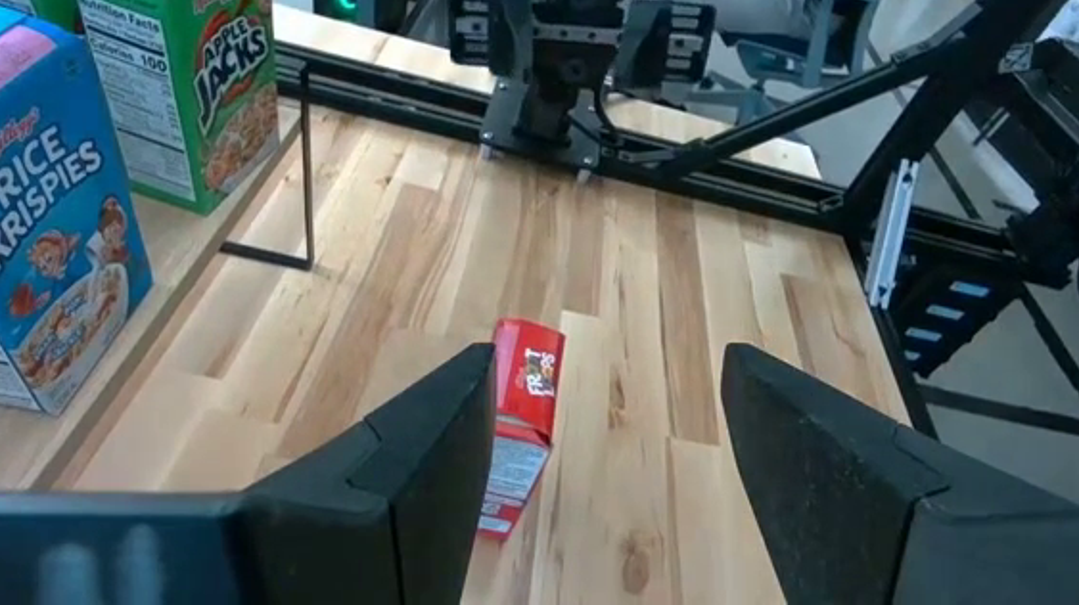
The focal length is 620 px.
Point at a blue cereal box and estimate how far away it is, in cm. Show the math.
Position in the image: (48, 280)
Opposite edges: (47, 25), (47, 410)
Size in the image = 410 - 25 = 385 px
Real size ~ 13.5 cm
Distance from the camera = focal length * real size / size in the image = 620 * 13.5 / 385 = 21.7 cm
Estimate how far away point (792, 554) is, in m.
0.082
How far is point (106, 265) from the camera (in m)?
0.239
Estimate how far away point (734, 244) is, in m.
0.653
